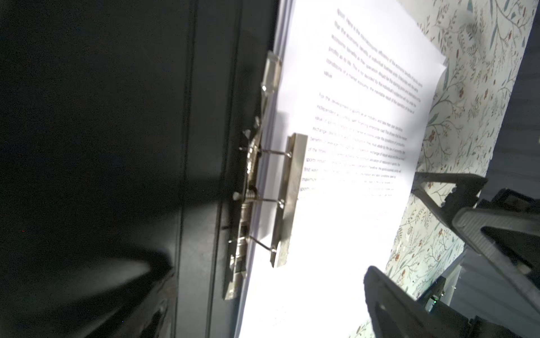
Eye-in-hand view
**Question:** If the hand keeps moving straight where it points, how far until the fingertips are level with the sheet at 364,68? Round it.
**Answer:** Approximately 0.09 meters

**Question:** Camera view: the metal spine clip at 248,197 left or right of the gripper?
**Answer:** Left

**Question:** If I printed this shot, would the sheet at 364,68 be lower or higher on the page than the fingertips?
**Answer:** Higher

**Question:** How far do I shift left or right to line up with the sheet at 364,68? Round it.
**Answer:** 0.07 meters to the right

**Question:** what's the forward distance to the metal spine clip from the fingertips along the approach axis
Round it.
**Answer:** Approximately 0.03 meters

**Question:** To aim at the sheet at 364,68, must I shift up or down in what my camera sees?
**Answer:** Up

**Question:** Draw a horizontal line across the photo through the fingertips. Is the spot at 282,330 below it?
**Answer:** Yes

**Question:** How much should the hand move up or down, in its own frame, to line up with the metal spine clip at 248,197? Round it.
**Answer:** 0.03 meters up

